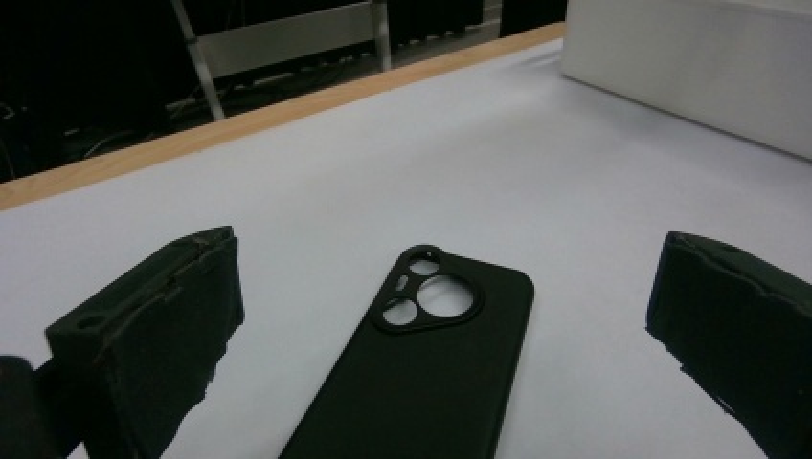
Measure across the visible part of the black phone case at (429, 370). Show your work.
Actual size ≈ 7.6 cm
Edges: (345, 349), (510, 391)
Size in the image = √((510 − 345)² + (391 − 349)²) = 170 px
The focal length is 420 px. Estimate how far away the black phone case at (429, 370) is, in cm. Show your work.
Distance = focal length × actual size ÷ size in the image = 420 × 7.6 ÷ 170 = 18.8 cm
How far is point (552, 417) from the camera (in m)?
0.176
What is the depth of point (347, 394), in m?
0.177
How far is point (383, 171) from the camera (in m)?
0.326
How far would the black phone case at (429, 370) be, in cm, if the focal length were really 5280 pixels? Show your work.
Distance = focal length × actual size ÷ size in the image = 5280 × 7.6 ÷ 170 = 236.0 cm
